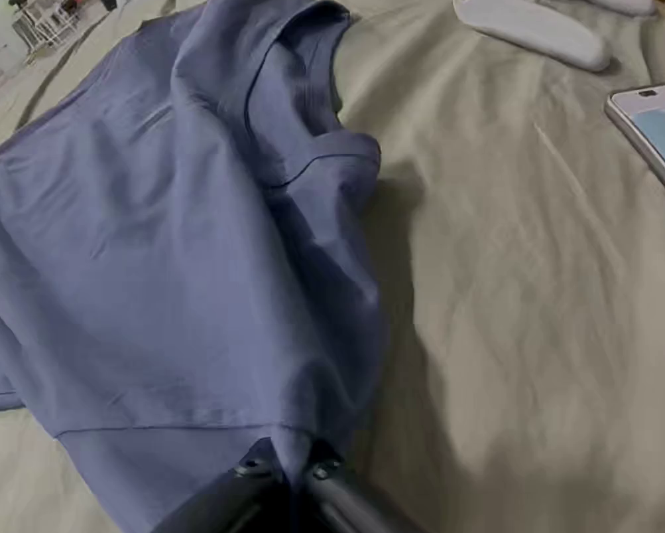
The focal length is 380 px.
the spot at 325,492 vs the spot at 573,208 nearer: The spot at 325,492.
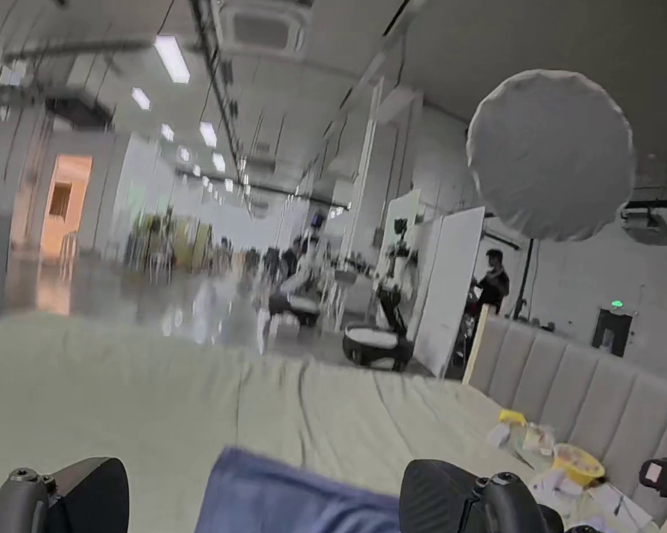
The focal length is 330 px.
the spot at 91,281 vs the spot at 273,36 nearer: The spot at 273,36.
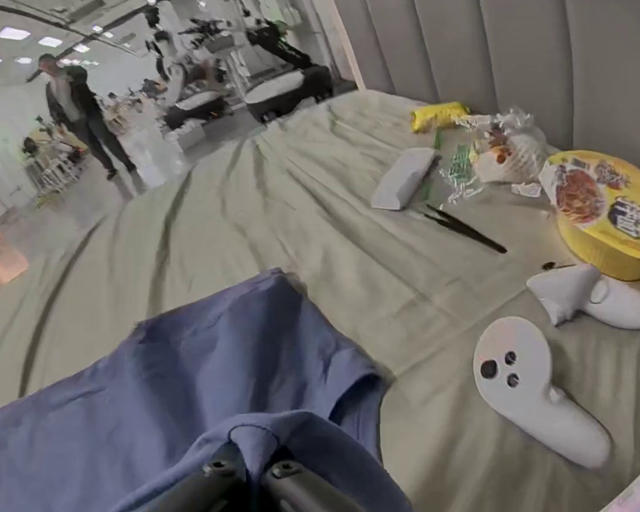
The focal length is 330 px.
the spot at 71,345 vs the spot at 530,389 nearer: The spot at 530,389.
